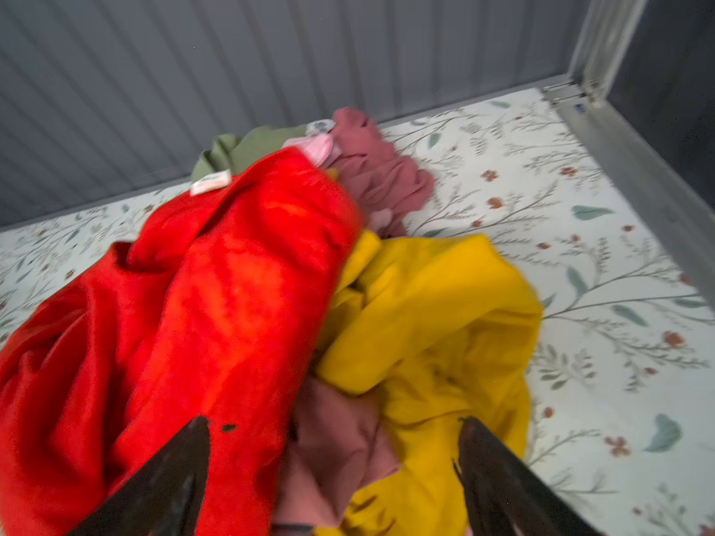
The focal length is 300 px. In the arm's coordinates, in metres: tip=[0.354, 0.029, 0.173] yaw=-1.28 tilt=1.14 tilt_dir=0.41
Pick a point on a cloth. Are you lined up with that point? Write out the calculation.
Cloth: pixel (428, 333)
Spot straight below the gripper: (380, 471)
Gap right in the image ≈ 0.041 m
Gap up in the image ≈ 0.065 m
Image right, in the arm's axes = (cos(yaw), sin(yaw)) = (cos(-1.28), sin(-1.28)) = (0.287, -0.958)
Image up, in the arm's axes = (-sin(yaw), cos(yaw)) = (0.958, 0.287)
Move = gap right * image right + gap up * image up = 0.041 * (0.287, -0.958) + 0.065 * (0.958, 0.287) = (0.074, -0.021) m
New position = tip + move = (0.354, 0.029) + (0.074, -0.021) = (0.428, 0.008) m
Length of the move = sqrt(0.074^2 + (-0.021)^2) = 0.077 m
Lined up (within 0.02 m)? 0.077 >= 0.02, so no
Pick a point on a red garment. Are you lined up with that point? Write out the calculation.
Red garment: pixel (178, 333)
Spot straight below the gripper: (380, 471)
Gap right in the image ≈ -0.105 m
Gap up in the image ≈ 0.062 m
Image right, in the arm's axes = (cos(yaw), sin(yaw)) = (cos(-1.28), sin(-1.28)) = (0.287, -0.958)
Image up, in the arm's axes = (-sin(yaw), cos(yaw)) = (0.958, 0.287)
Move = gap right * image right + gap up * image up = -0.105 * (0.287, -0.958) + 0.062 * (0.958, 0.287) = (0.029, 0.118) m
New position = tip + move = (0.354, 0.029) + (0.029, 0.118) = (0.383, 0.147) m
Length of the move = sqrt(0.029^2 + 0.118^2) = 0.122 m
Lined up (within 0.02 m)? 0.122 >= 0.02, so no
